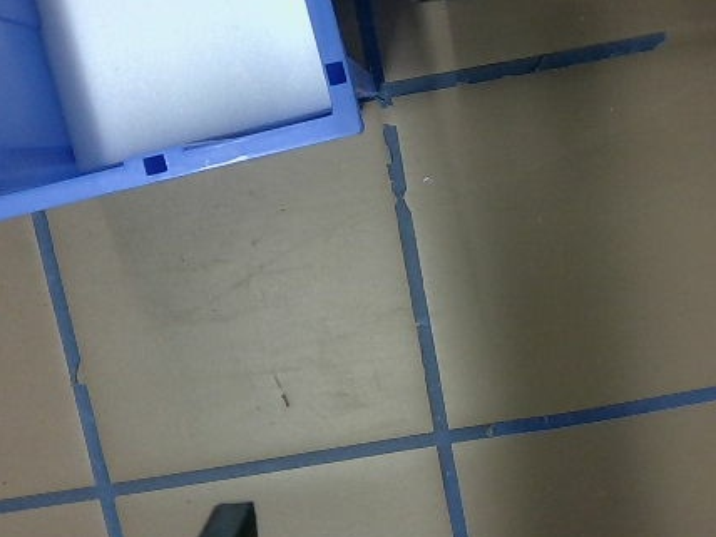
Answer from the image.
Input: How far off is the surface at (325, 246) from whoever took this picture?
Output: Roughly 525 millimeters from the viewpoint.
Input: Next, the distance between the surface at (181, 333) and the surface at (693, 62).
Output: Roughly 385 millimeters in a straight line.
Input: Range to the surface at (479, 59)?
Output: Roughly 487 millimeters.
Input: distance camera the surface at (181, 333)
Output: 549 millimeters.
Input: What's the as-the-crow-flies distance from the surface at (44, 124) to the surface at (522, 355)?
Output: Roughly 338 millimeters.
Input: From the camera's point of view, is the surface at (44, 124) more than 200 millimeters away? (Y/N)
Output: Y
